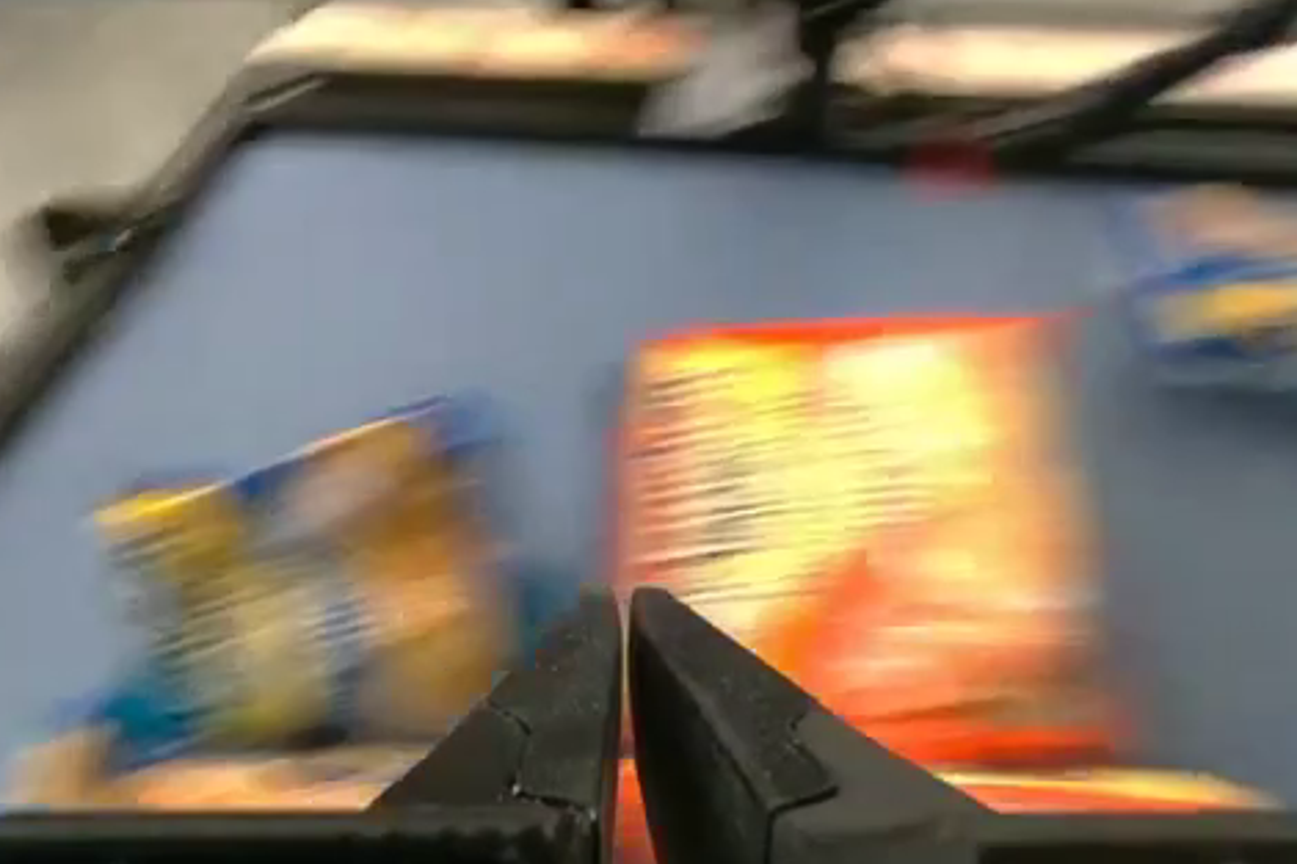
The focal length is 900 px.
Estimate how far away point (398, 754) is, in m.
0.259
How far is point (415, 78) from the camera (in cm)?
60.2
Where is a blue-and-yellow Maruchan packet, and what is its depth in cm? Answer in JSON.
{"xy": [310, 570], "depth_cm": 26.2}
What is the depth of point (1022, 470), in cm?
24.0
